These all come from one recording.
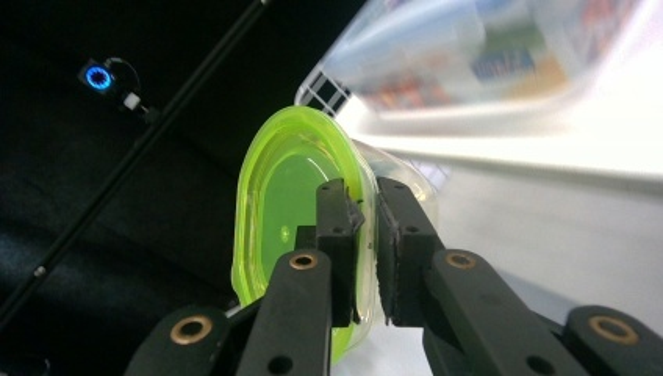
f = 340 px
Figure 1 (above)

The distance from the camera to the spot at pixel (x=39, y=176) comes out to 99.8 cm.
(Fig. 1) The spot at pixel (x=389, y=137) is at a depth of 26.6 cm.
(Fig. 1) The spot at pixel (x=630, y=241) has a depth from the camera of 27.1 cm.
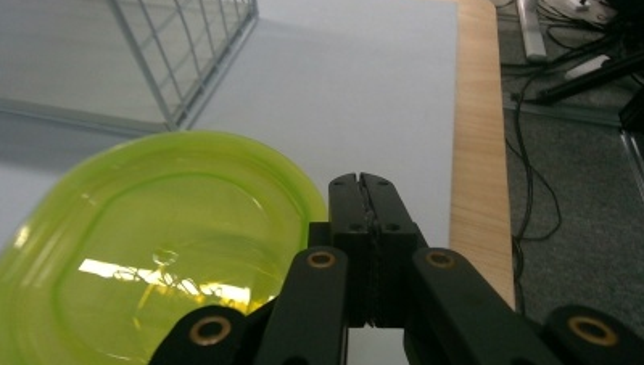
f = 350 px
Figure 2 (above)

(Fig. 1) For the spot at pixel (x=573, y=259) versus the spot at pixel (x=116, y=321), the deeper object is the spot at pixel (x=116, y=321).
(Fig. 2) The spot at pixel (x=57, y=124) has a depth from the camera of 24.0 cm.
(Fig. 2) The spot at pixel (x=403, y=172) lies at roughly 21.1 cm from the camera.
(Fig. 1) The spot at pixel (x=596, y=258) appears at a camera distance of 28.2 cm.
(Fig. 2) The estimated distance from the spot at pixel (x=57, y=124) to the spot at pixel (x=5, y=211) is 6.9 cm.
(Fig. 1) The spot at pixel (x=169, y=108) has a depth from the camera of 107.3 cm.
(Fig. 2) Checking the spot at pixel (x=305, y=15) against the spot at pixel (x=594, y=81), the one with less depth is the spot at pixel (x=305, y=15).
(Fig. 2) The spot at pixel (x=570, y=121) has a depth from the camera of 123.9 cm.
